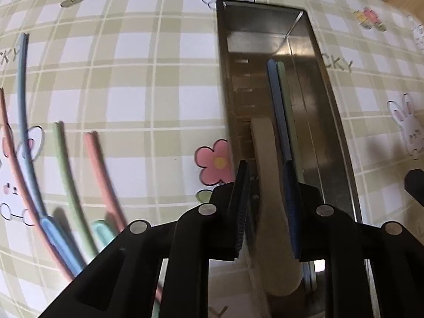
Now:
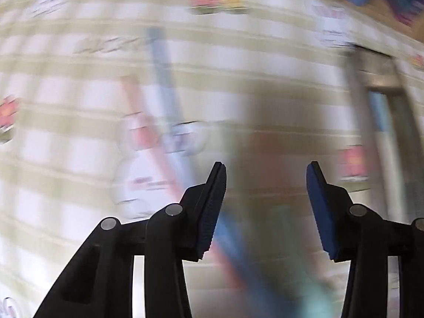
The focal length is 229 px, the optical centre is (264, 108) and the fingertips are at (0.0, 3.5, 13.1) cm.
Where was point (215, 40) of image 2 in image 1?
[72, 33]
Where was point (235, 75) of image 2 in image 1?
[81, 67]
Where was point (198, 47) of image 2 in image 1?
[57, 44]
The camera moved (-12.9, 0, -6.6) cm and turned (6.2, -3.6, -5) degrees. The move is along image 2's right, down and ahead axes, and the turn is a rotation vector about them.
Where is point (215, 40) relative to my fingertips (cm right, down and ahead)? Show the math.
Match in image 1: (72, 33)
Lens distortion: too large to triangulate
Depth ~ 25.4 cm
Right of the camera ~ -5.8 cm
Down from the camera ~ -7.9 cm
From the fingertips = (right, down, depth) - fingertips = (-5.8, -7.9, 25.4) - (0.0, 3.5, 13.1) = (-5.8, -11.4, 12.3) cm
Between the fingers? no
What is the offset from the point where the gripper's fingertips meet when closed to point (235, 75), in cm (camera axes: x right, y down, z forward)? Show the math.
Match in image 1: (81, 67)
Lens distortion: too large to triangulate
Depth ~ 24.2 cm
Right of the camera = (x - centre x) * depth / focal length = (235 - 264) * 24.2 / 229 = -3.1 cm
Down from the camera = (y - centre y) * depth / focal length = (75 - 108) * 24.2 / 229 = -3.5 cm
From the fingertips = (right, down, depth) - fingertips = (-3.1, -3.5, 24.2) - (0.0, 3.5, 13.1) = (-3.1, -7.0, 11.1) cm
Between the fingers? no
